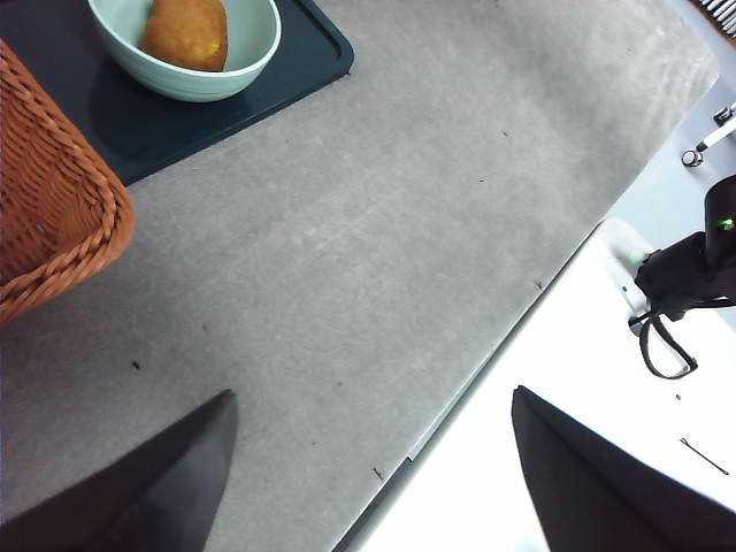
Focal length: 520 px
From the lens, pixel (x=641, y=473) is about 83mm away.
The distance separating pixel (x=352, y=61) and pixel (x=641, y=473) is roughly 441mm.
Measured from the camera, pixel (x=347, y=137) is 431mm away.
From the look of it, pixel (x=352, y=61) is 460mm from the camera.
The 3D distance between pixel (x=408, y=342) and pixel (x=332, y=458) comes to 98mm.
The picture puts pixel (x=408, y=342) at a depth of 377mm.
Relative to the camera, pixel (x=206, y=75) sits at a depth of 330mm.
